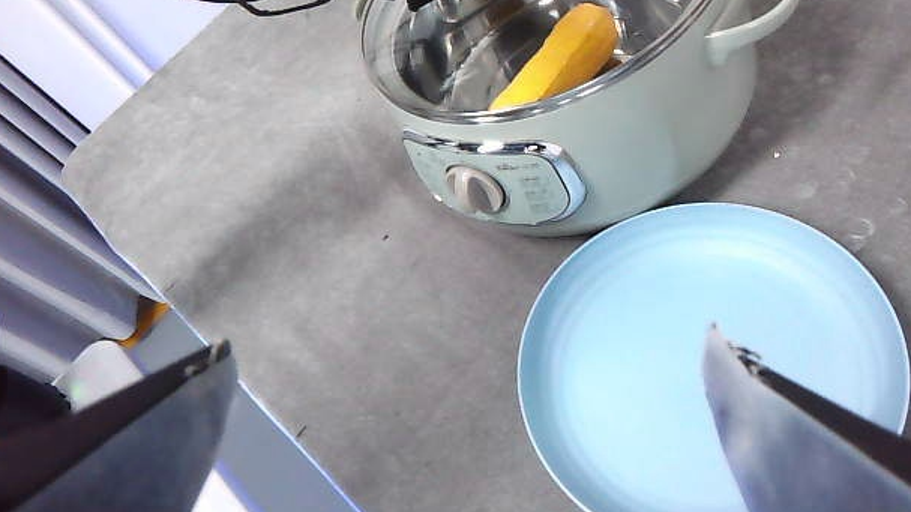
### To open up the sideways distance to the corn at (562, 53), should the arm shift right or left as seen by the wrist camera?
left

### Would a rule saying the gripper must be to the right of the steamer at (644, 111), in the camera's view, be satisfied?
no

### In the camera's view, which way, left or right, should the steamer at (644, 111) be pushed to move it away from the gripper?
right

